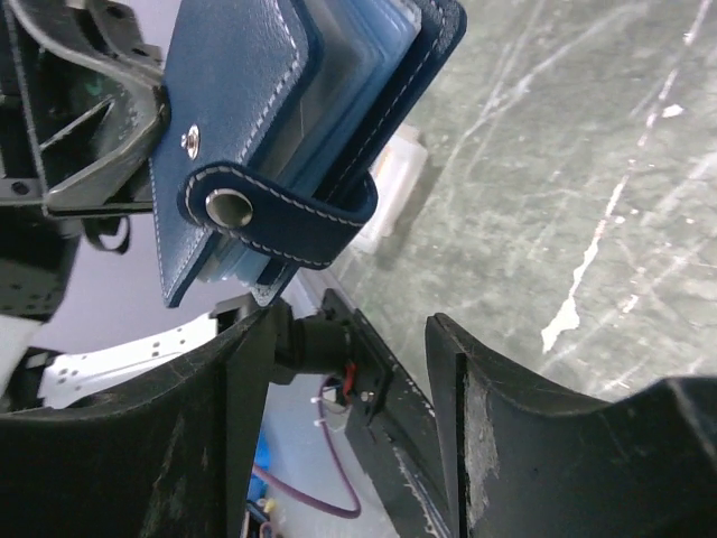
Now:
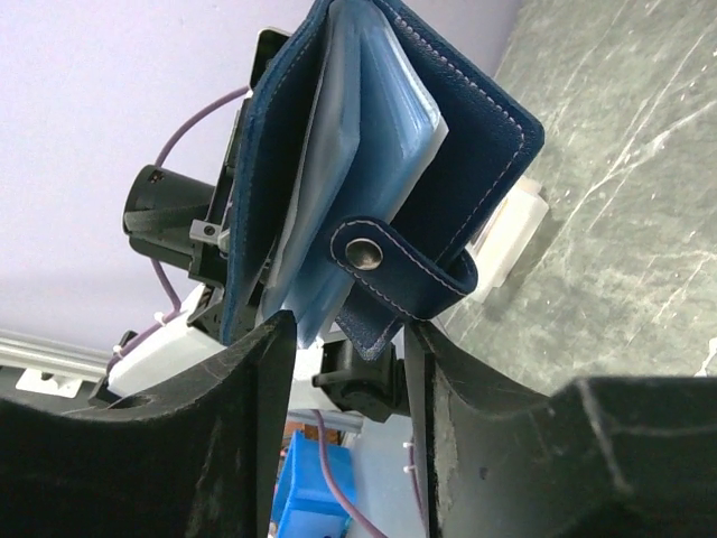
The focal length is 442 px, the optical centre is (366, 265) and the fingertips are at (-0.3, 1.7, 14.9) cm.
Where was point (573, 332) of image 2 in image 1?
[460, 273]
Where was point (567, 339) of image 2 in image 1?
[455, 280]
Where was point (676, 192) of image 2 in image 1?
[540, 134]
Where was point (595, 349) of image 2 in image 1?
[480, 287]
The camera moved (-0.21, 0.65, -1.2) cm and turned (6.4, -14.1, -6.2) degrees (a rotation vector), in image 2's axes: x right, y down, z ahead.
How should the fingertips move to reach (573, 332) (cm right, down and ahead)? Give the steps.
Same point in image 1: (460, 273)
Lens distortion: small
Without the rotation = (460, 273) rotated by (-6.4, 14.1, 6.2) degrees = (580, 343)
Parallax in y = 343 - 332 = 11 px
Pixels from centre = 343 - 265 = 78 px
Depth = (focal length * move down - pixels from centre * move ahead) / parallax = (442 * 0.65 - 78 * (-1.2)) / 11 = (287.3 - (-93.6)) / 11 = 380.9 / 11 = 34.6 cm
Right of the camera = (x - centre x) * depth / focal length = (573 - 366) * 34.6 / 442 = 16.2 cm
Down from the camera = (y - centre y) * depth / focal length = (332 - 265) * 34.6 / 442 = 5.2 cm
Offset = (right, down, depth) - fingertips = (16.2, 5.2, 34.6) - (-0.3, 1.7, 14.9) = (16.5, 3.5, 19.7) cm
Between the fingers? no
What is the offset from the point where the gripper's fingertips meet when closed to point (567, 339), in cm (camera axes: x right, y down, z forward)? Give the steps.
Same point in image 1: (455, 280)
Lens distortion: small
Without the rotation = (455, 280) rotated by (-6.4, 14.1, 6.2) degrees = (573, 350)
Parallax in y = 350 - 339 = 11 px
Pixels from centre = 350 - 265 = 85 px
Depth = (focal length * move down - pixels from centre * move ahead) / parallax = (442 * 0.65 - 85 * (-1.2)) / 11 = (287.3 - (-102)) / 11 = 389.3 / 11 = 35.4 cm
Right of the camera = (x - centre x) * depth / focal length = (567 - 366) * 35.4 / 442 = 16.1 cm
Down from the camera = (y - centre y) * depth / focal length = (339 - 265) * 35.4 / 442 = 5.9 cm
Offset = (right, down, depth) - fingertips = (16.1, 5.9, 35.4) - (-0.3, 1.7, 14.9) = (16.4, 4.2, 20.5) cm
Between the fingers? no
